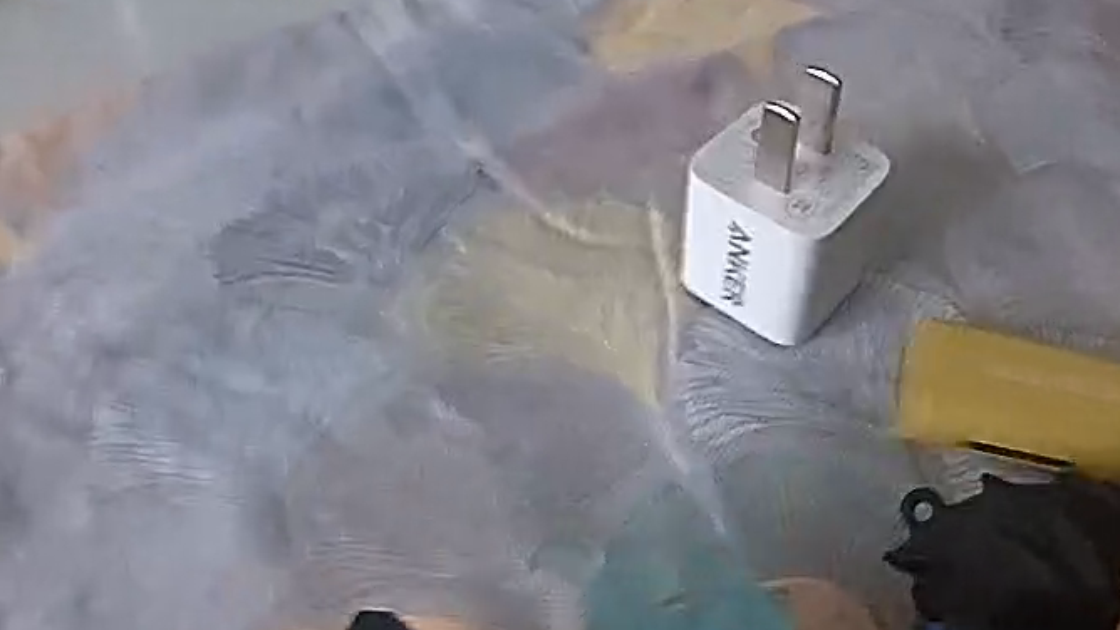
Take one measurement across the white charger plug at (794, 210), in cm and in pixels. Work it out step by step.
Actual size ≈ 4.2 cm
Edge pixels: (686, 292), (879, 147)
Apparent size = √((879 - 686)² + (292 - 147)²) = 241 px
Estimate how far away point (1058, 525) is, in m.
0.13
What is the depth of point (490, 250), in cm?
18.9
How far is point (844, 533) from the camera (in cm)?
15.7
